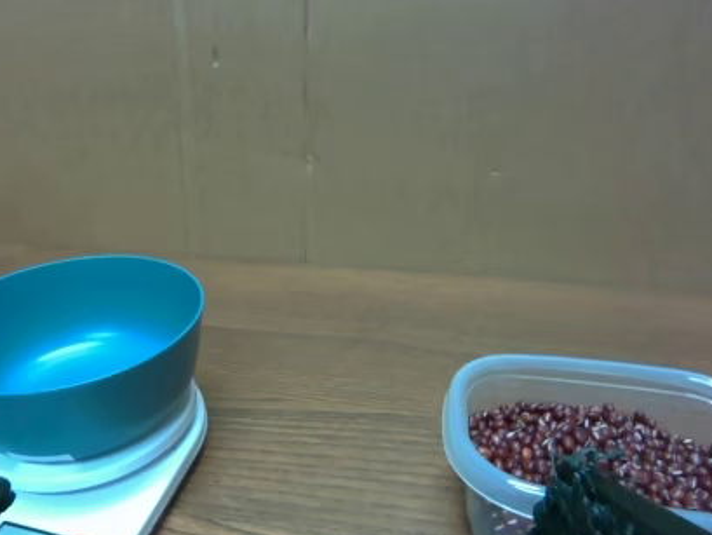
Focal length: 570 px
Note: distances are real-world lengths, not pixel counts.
d(pixel column 597, row 138, pixel column 512, row 527)	41.4 cm
sensor-to-pixel column 512, row 527 distance	26.4 cm
3D distance between pixel column 700, row 157 and pixel column 632, row 434	34.4 cm
pixel column 65, row 314 or pixel column 21, row 161 farther away	pixel column 21, row 161
direct distance pixel column 65, row 314–pixel column 622, row 189	51.3 cm
further back: pixel column 622, row 189 or pixel column 632, row 434	pixel column 622, row 189
pixel column 597, row 138 z distance from camera	56.6 cm
pixel column 700, row 157 depth (from camera)	56.2 cm
